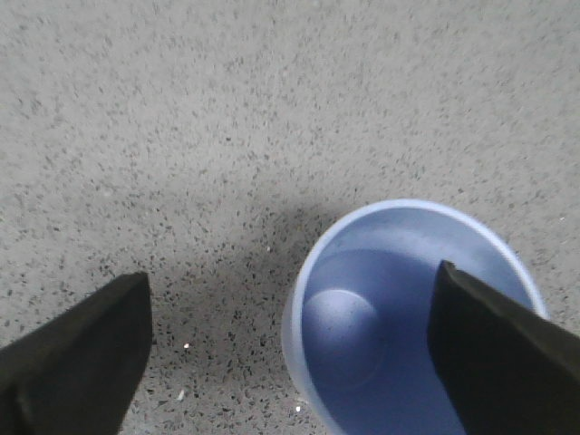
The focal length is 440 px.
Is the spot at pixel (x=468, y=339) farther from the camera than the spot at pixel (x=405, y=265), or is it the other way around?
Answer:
spot at pixel (x=405, y=265)
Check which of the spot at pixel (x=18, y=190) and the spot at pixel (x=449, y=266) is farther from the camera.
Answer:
spot at pixel (x=18, y=190)
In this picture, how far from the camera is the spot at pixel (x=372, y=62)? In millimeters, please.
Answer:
291
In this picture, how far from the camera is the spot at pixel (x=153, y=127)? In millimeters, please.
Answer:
252
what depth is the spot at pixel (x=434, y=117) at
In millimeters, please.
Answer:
283
